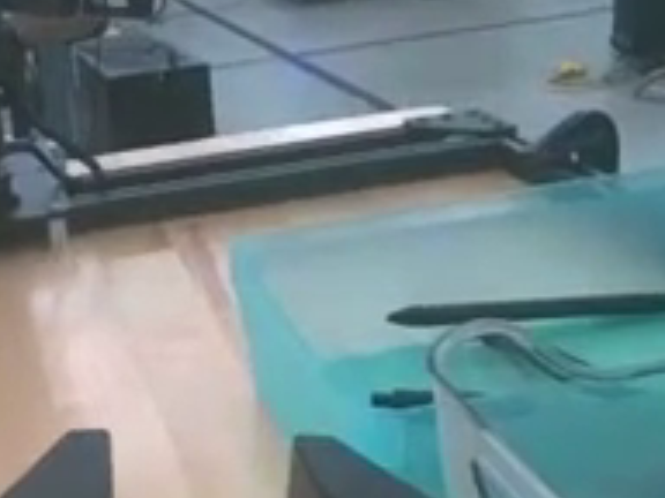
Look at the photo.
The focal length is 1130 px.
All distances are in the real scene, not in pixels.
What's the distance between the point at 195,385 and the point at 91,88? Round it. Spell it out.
two hundred twelve centimetres

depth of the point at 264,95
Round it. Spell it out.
four hundred nine centimetres

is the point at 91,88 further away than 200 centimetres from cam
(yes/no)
yes

